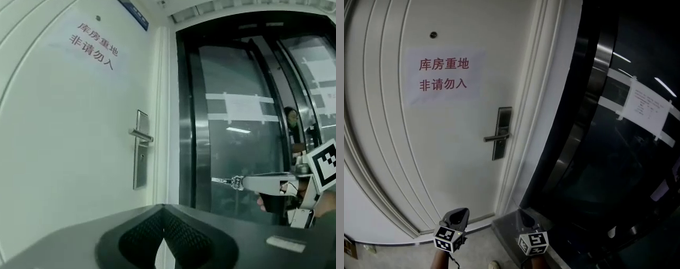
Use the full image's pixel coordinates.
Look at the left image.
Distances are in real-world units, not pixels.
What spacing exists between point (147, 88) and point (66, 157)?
47.1 centimetres

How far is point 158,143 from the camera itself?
541 mm

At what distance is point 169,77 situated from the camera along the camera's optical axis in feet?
2.30

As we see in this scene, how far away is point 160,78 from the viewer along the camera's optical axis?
638 millimetres

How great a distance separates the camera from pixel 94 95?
12.34 inches

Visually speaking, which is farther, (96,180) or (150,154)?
(150,154)

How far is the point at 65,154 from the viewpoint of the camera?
221mm

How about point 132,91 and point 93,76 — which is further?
point 132,91

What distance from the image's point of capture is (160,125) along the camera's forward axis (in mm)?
571

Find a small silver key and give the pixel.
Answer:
(229, 180)

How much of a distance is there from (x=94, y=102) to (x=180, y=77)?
77.7cm

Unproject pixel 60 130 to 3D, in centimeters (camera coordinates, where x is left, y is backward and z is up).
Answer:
(25.3, -21.6, 1.7)

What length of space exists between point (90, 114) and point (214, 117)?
788mm

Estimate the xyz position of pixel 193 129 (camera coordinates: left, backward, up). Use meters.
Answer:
(-0.190, -0.847, 0.038)

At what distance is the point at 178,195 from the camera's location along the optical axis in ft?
2.24

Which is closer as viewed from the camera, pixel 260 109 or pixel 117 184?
pixel 117 184

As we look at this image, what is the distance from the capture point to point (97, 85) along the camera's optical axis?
0.32m

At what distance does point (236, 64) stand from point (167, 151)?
1.02 metres
